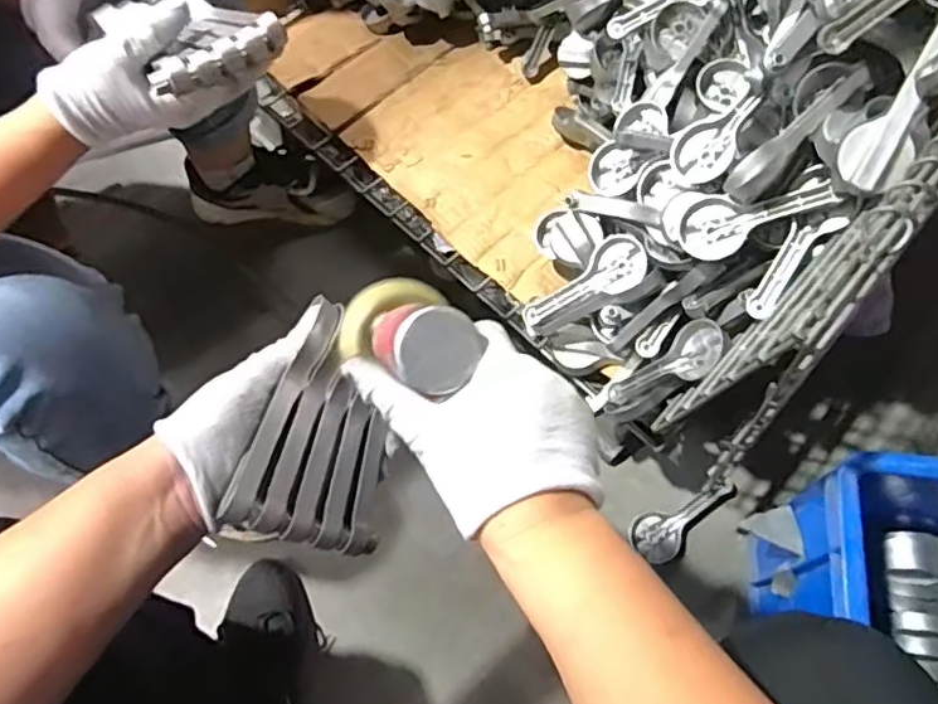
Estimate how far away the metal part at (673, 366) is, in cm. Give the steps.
Opposite edges: (616, 405), (717, 323)
Physical size ≈ 12.5 cm
Apparent size = √((717 - 616)² + (405 - 323)²) = 130 px
Focal length ≈ 710 px
Distance = focal length · physical size / apparent size = 710 · 12.5 / 130 = 68.3 cm
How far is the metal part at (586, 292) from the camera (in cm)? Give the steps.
Opposite edges: (530, 336), (639, 240)
Physical size ≈ 14.7 cm
Apparent size = √((639 - 530)² + (336 - 240)²) = 145 px
Distance = focal length · physical size / apparent size = 710 · 14.7 / 145 = 72.0 cm
